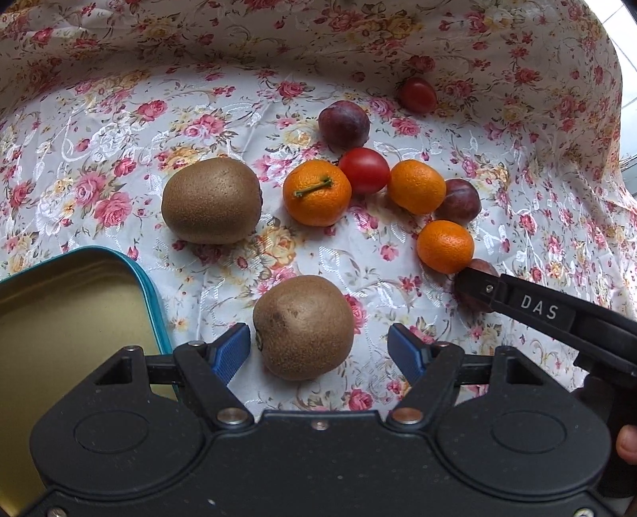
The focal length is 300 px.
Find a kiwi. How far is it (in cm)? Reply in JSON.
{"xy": [303, 320], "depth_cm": 12.7}
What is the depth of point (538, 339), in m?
0.23
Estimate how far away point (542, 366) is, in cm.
22.3
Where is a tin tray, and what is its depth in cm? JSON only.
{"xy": [84, 304], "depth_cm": 14.4}
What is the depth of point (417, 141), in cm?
24.6
